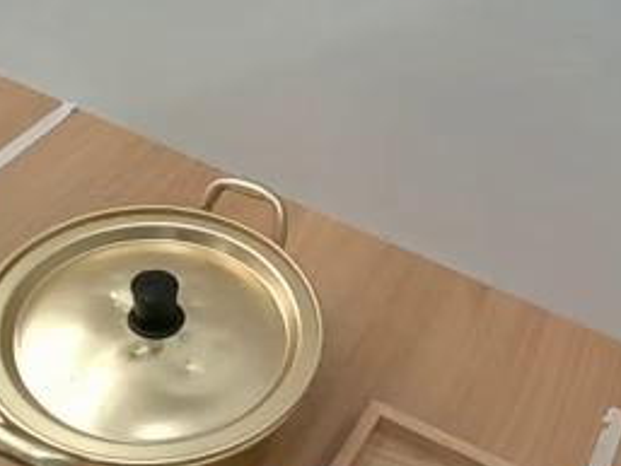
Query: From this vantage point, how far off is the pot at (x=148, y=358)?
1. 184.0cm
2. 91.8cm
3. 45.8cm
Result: 3.
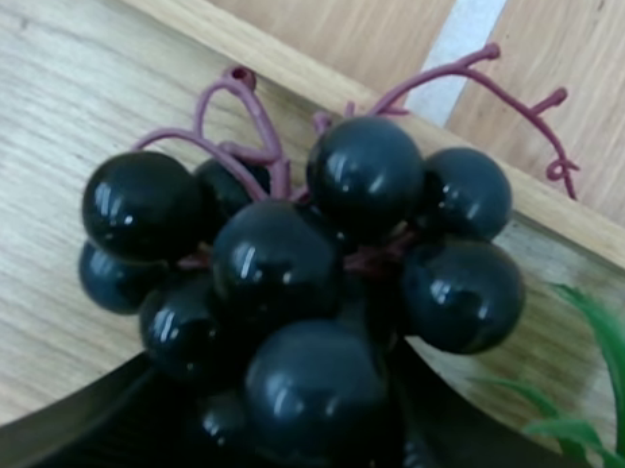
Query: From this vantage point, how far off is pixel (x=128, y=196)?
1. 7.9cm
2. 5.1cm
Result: 1.
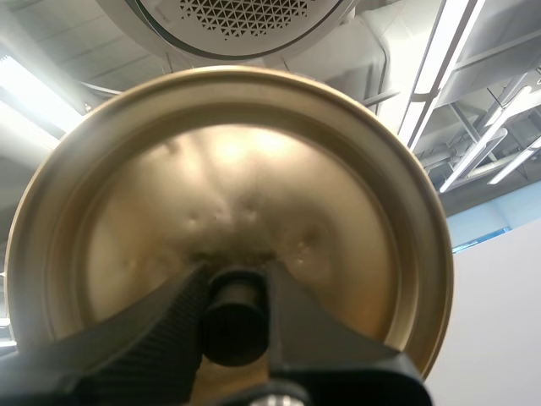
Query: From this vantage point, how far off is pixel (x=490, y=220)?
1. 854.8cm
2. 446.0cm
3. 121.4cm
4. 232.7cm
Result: 2.
